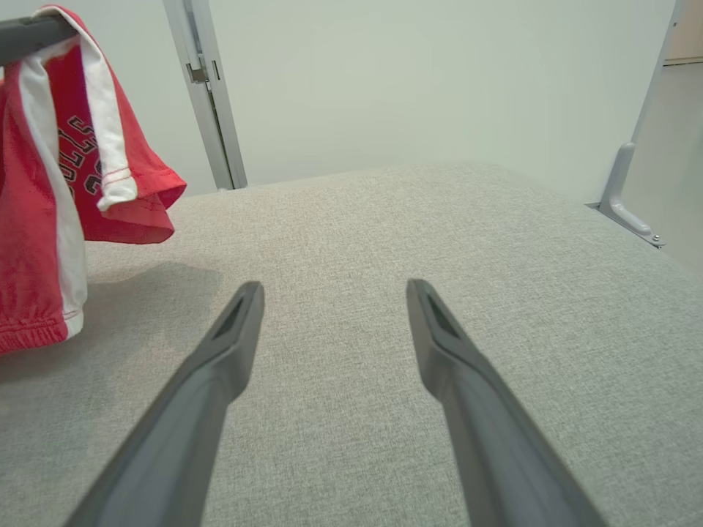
Of point (342, 133) and point (685, 375), is the latter farther from the camera?
A: No
B: Yes
Answer:
A
Tell me how far into the scene point (377, 242) sits, measured from the camera.
A: 74 centimetres
B: 35 centimetres
C: 24 centimetres
D: 51 centimetres
Answer:
B
what depth is point (231, 162) at
A: 80 centimetres
B: 46 centimetres
C: 26 centimetres
D: 15 centimetres
Answer:
A
Does point (361, 173) fall at a range of less than 27 centimetres from the camera?
A: No
B: Yes
Answer:
A
Please report the distance between the lens and point (627, 317).
A: 17 centimetres
B: 10 centimetres
C: 43 centimetres
D: 27 centimetres
Answer:
D
Depth of point (28, 498) from the viewer?
A: 17 centimetres
B: 5 centimetres
C: 9 centimetres
Answer:
A
